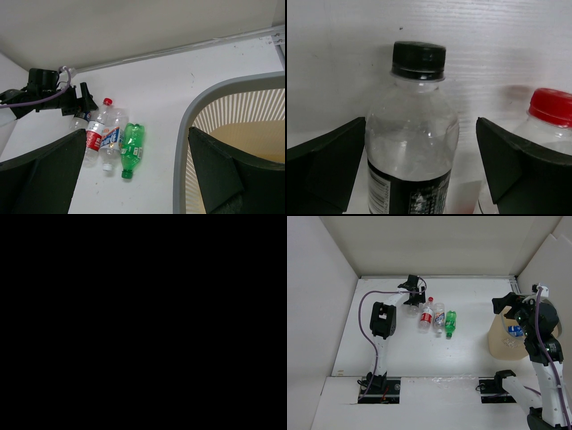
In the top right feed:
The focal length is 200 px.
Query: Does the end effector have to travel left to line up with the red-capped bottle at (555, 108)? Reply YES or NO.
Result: NO.
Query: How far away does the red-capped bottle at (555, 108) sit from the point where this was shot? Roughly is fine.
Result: About 12 cm.
